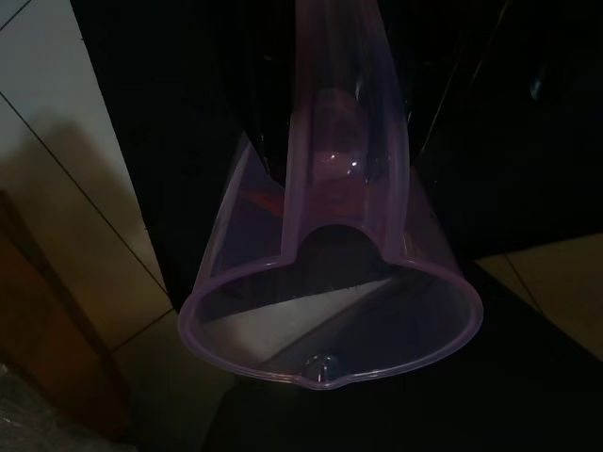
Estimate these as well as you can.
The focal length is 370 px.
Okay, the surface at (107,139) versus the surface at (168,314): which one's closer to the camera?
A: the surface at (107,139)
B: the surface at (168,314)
A
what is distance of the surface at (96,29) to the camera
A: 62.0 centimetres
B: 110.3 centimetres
A
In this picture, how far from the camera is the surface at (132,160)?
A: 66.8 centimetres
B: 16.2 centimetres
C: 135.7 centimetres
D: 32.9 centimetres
A
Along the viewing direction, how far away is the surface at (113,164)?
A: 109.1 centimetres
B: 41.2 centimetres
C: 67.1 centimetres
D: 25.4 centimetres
C
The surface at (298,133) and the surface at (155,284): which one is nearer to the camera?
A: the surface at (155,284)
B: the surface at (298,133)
B
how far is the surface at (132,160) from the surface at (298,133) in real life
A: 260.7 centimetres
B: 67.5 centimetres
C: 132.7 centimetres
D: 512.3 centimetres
B
